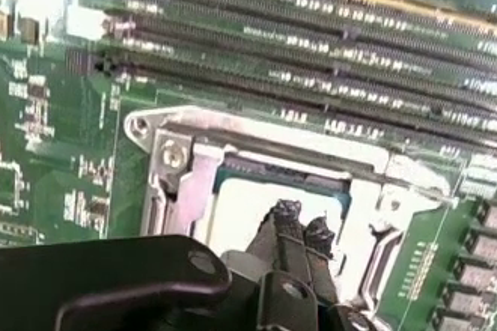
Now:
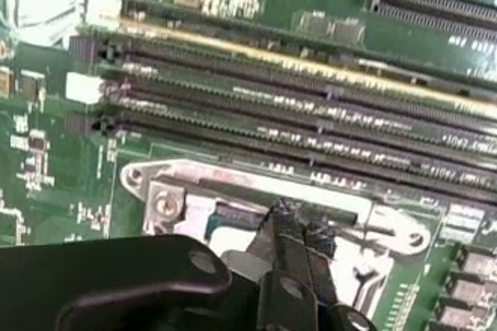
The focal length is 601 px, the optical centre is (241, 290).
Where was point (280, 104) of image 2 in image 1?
[294, 46]
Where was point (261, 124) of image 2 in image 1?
[273, 67]
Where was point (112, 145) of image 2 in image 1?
[115, 92]
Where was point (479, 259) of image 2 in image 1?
out of view
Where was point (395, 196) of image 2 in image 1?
[413, 146]
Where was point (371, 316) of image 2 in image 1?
[387, 277]
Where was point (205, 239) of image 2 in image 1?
[213, 193]
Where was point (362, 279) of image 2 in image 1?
[378, 235]
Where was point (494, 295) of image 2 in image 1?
out of view
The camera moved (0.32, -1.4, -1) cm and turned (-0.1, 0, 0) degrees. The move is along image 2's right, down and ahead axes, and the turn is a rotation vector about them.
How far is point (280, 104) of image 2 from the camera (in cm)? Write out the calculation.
Same point in image 1: (294, 46)
Lens distortion: small
Corrected for the turn = (294, 46) rotated by (0.1, 0, 0) degrees = (294, 45)
Shift in y = 45 − 104 = -59 px
Pixels from centre = 45 − 290 = -245 px
Depth = (focal length × move down − pixels from centre × move ahead) / shift = (601 × (-1.4) − (-245) × (-1)) / (-59) = (-841.4 − 245) / (-59) = -1086.4 / (-59) = 18.4 cm
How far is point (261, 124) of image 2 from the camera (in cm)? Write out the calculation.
Same point in image 1: (273, 67)
Lens distortion: small
Corrected for the turn = (273, 67) rotated by (0.1, 0, 0) degrees = (273, 66)
Shift in y = 66 − 124 = -58 px
Pixels from centre = 66 − 290 = -224 px
Depth = (focal length × move down − pixels from centre × move ahead) / shift = (601 × (-1.4) − (-224) × (-1)) / (-58) = (-841.4 − 224) / (-58) = -1065.4 / (-58) = 18.4 cm
